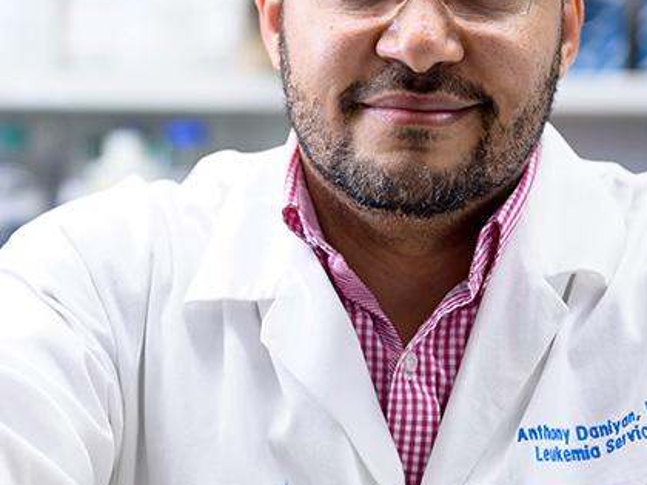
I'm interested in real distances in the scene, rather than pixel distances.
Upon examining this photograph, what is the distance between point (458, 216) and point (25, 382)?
0.48 metres

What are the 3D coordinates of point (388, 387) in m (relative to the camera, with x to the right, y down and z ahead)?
(0.06, 0.14, 1.67)

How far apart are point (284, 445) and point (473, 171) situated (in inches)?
12.1

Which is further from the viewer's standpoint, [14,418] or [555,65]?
[555,65]

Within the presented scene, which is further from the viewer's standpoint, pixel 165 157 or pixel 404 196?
pixel 165 157

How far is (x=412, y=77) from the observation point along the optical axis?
5.32 feet

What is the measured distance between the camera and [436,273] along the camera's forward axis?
1.78 meters

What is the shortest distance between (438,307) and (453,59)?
0.82ft

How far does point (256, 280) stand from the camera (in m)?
1.71

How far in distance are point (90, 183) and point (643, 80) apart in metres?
1.04

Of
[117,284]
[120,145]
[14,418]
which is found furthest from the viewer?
[120,145]

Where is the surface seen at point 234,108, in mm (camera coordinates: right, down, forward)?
(-165, -251, 3314)

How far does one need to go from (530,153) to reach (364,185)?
184mm

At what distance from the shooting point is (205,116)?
3.57m

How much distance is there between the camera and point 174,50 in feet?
10.8

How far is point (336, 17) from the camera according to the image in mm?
1649

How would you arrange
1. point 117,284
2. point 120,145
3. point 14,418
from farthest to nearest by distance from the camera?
1. point 120,145
2. point 117,284
3. point 14,418

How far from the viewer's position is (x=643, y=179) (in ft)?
6.25

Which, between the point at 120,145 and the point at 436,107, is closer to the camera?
the point at 436,107

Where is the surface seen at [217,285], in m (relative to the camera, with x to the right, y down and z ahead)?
(-0.10, 0.04, 1.70)

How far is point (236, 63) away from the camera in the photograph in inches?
131

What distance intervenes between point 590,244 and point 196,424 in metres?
0.42

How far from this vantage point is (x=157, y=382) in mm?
1702
